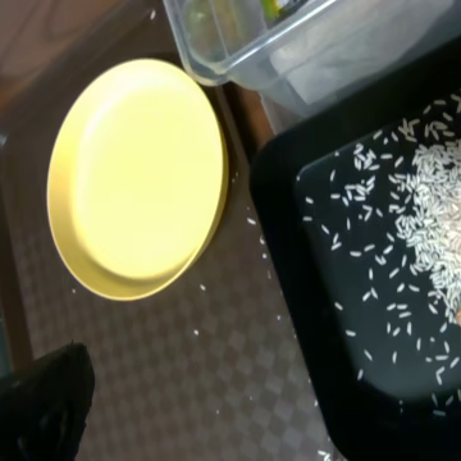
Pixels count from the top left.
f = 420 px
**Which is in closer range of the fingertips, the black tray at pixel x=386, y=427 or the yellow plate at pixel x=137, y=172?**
the black tray

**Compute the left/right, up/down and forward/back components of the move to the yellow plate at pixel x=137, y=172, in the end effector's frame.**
12.5 cm to the left / 2.5 cm down / 24.8 cm forward

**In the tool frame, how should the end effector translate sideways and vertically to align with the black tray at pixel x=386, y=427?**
5.3 cm to the right / 13.1 cm down

